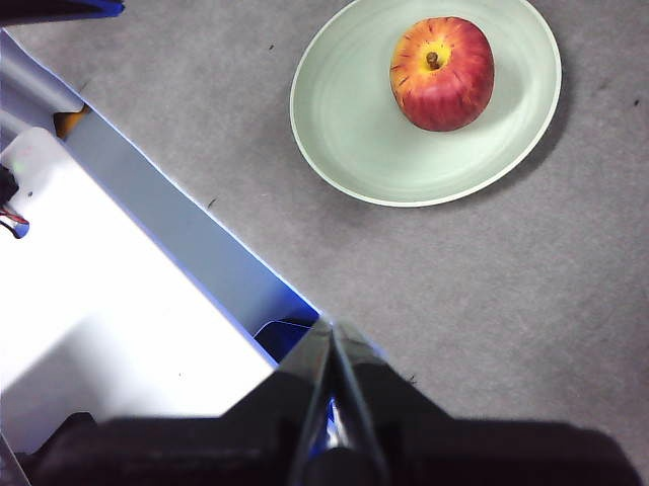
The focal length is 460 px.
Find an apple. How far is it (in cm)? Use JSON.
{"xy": [441, 73], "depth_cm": 29.0}
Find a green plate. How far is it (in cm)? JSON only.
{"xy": [350, 122], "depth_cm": 37.4}
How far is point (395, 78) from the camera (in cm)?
31.0
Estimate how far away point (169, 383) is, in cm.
36.0
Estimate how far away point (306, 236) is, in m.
0.356
